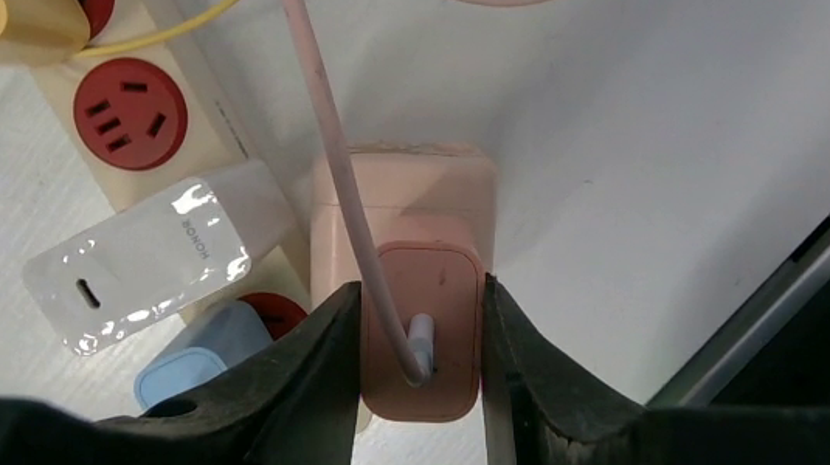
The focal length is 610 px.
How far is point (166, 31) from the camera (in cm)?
19.2
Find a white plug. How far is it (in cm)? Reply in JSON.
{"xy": [191, 239], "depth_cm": 15.1}
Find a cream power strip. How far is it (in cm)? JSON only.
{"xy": [149, 110], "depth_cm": 19.9}
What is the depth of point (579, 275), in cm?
25.0
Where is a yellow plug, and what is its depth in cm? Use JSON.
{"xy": [8, 10], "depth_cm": 15.2}
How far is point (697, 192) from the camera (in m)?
0.245
